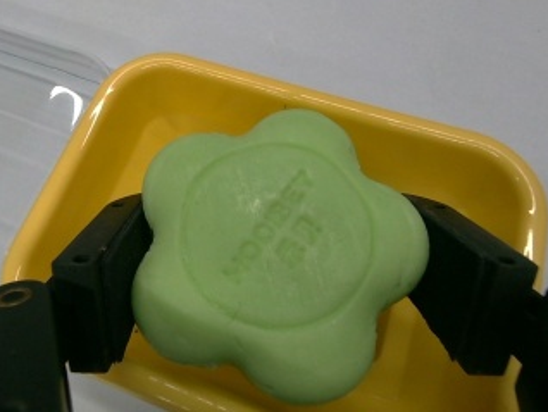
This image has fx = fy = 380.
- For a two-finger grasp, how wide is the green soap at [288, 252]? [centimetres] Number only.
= 5.6
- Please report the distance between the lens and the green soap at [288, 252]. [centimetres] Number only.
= 6.7
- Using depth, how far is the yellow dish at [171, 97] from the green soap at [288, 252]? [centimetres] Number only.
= 7.9
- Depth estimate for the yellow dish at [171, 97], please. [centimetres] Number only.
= 12.4
